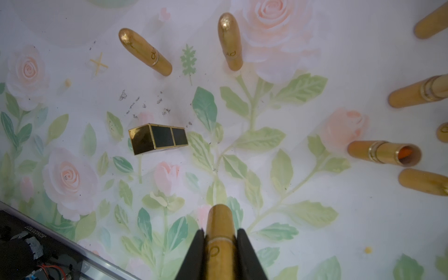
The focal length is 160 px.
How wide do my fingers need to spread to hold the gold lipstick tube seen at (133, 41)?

0.7 in.

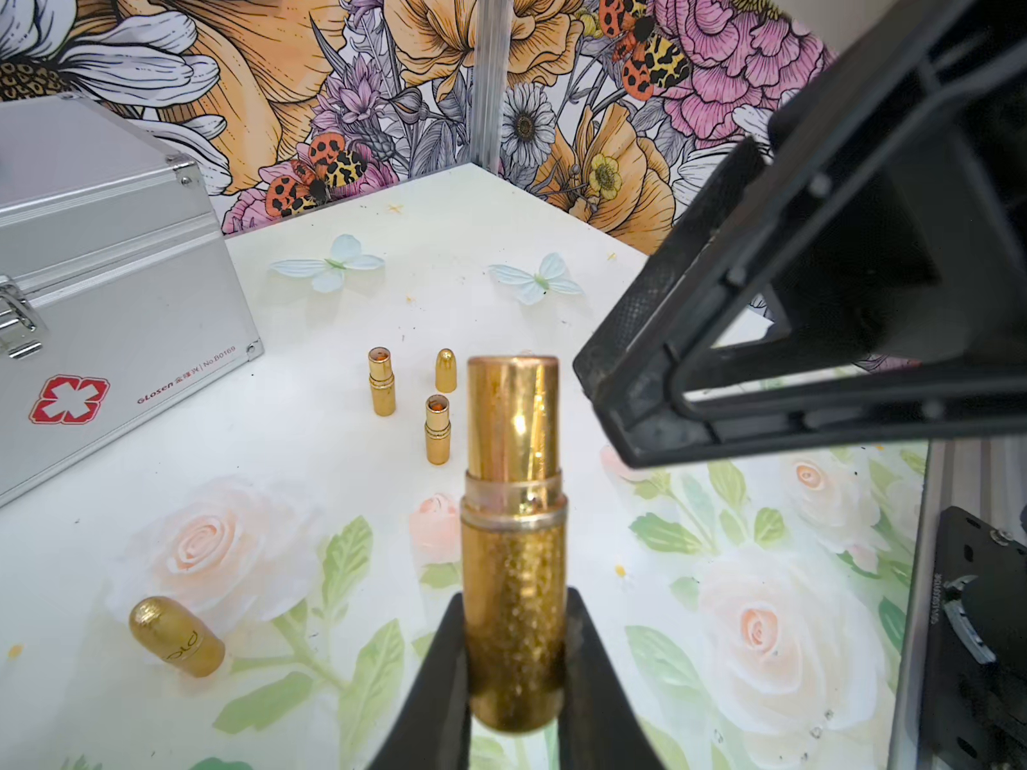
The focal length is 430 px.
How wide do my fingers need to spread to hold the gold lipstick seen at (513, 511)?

0.7 in.

